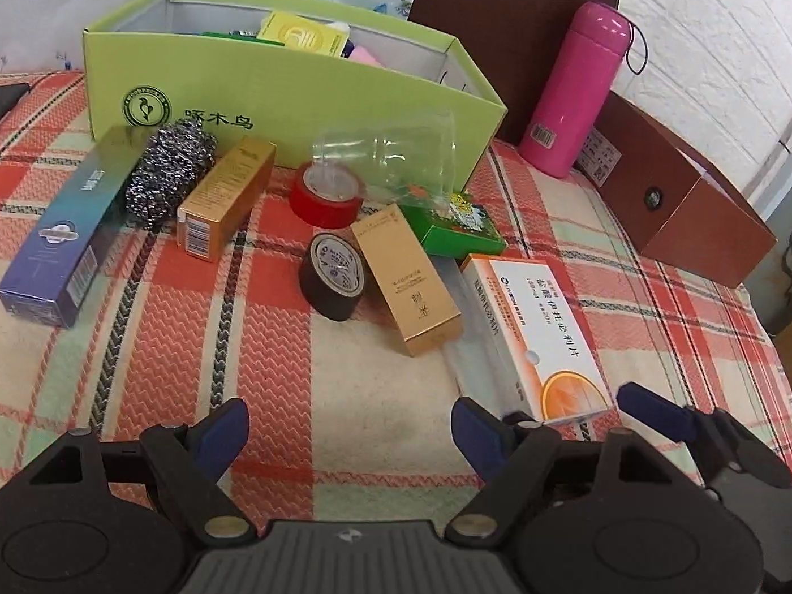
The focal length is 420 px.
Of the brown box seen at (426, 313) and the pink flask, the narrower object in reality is the brown box.
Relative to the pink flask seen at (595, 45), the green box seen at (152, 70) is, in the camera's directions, 0.35 metres to the left, 0.10 metres down and 0.08 metres back.
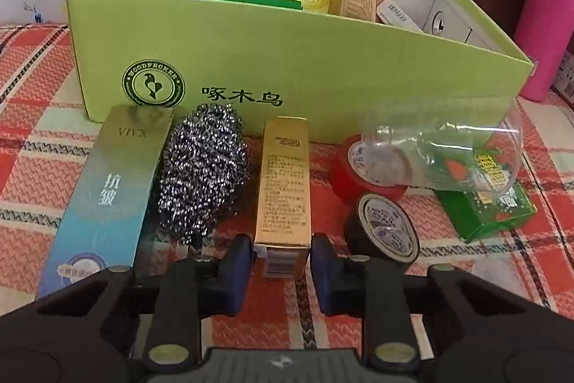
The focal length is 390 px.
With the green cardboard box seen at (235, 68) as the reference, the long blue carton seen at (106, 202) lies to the left in the picture.
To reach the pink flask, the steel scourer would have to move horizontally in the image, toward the right.
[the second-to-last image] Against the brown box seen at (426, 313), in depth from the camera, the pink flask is farther.
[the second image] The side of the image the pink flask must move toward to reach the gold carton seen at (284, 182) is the left.
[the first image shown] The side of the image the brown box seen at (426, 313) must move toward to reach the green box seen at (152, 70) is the left.
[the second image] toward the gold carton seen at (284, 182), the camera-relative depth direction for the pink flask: closer
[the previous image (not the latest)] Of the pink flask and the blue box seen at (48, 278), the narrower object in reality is the blue box.
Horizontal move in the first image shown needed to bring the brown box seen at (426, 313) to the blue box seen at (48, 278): left.
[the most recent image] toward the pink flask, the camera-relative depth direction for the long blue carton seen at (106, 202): farther
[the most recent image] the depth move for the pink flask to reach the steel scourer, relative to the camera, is closer
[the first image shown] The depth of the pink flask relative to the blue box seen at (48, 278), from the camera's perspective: farther.
